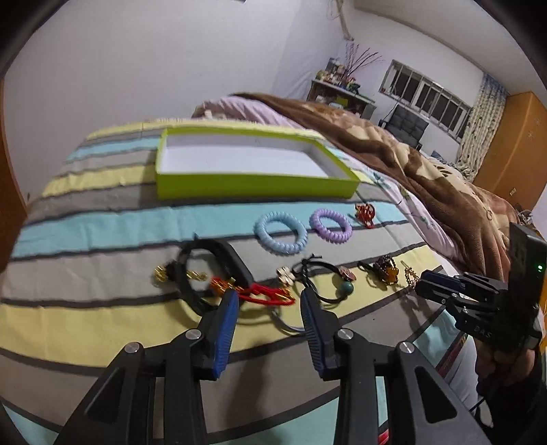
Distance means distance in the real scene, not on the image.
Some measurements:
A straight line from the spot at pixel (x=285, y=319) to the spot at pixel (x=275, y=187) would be 15 centimetres long.
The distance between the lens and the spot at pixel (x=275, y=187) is 25 centimetres.
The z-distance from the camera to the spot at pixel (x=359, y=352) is 6 centimetres.
